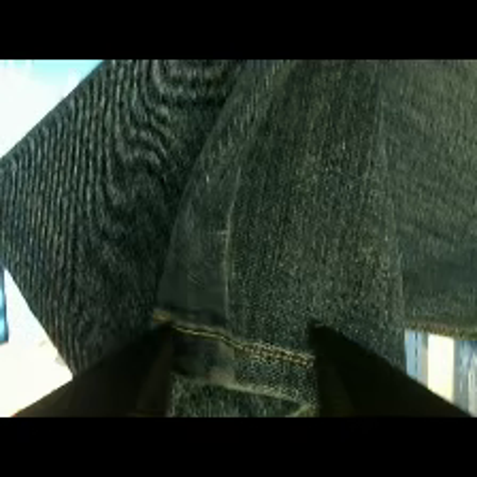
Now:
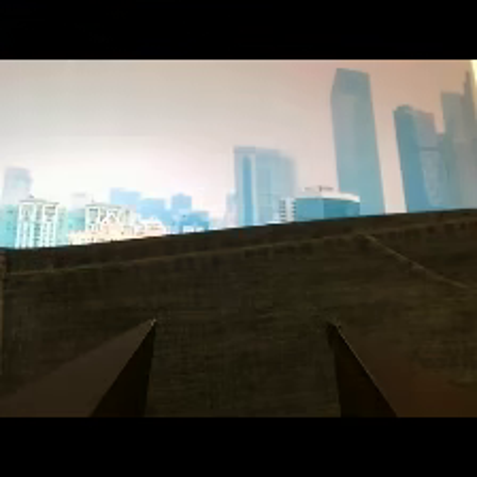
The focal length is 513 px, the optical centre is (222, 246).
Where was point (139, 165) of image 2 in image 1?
out of view
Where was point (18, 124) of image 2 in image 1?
out of view
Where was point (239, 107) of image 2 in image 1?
out of view
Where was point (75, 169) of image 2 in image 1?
out of view
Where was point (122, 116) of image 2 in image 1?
out of view
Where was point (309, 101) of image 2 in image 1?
out of view
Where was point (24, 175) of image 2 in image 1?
out of view
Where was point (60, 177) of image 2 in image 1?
out of view
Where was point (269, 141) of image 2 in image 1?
out of view
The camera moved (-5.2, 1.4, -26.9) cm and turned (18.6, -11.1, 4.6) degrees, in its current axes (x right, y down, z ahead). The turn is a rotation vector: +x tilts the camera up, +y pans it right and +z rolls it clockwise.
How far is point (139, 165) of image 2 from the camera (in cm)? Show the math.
In image 1: out of view, so can't triangulate
Depth ~ 47.9 cm
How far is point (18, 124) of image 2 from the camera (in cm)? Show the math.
In image 1: out of view, so can't triangulate
Depth ~ 46.9 cm
